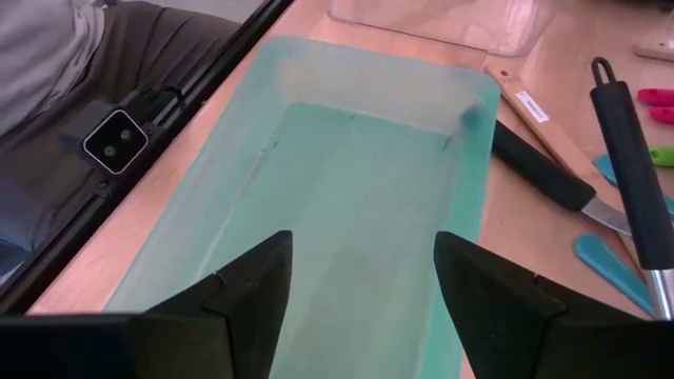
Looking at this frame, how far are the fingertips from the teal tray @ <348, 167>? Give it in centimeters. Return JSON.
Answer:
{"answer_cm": 19.4}
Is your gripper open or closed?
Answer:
It is open.
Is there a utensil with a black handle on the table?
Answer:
Yes, there is a utensil with a black handle on the table.
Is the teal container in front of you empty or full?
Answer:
Empty.
